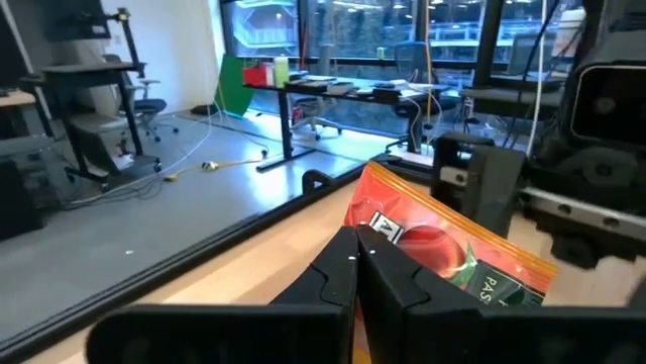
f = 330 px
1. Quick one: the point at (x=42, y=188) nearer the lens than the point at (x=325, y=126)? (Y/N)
Y
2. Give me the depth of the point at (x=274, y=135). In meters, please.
4.04
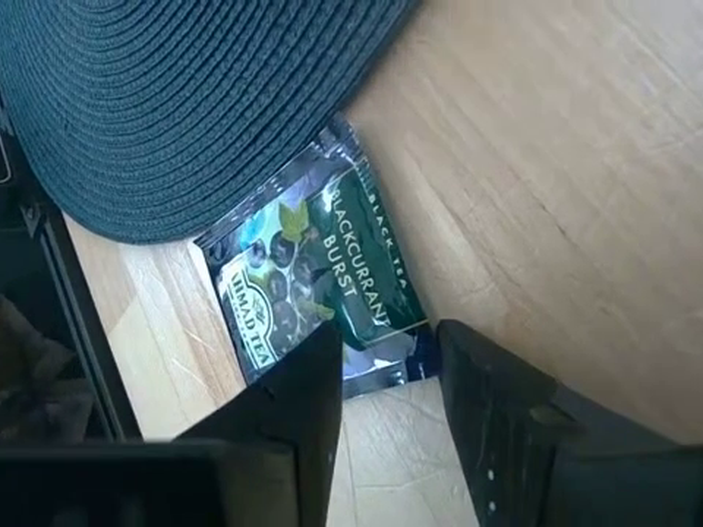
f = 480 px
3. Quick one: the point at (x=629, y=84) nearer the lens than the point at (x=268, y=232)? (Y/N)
Y
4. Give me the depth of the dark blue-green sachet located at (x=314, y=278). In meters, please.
0.11
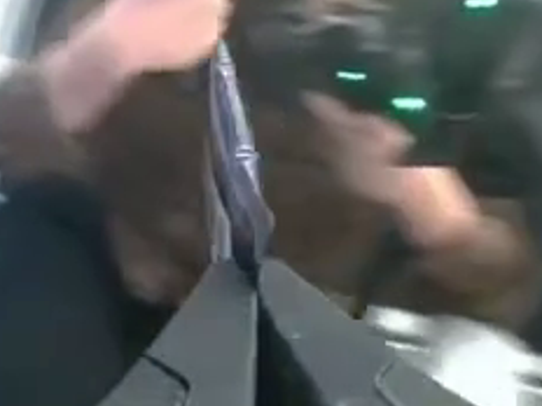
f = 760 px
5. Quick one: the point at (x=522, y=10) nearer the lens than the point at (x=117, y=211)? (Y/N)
Y
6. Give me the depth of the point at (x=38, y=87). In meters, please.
0.57
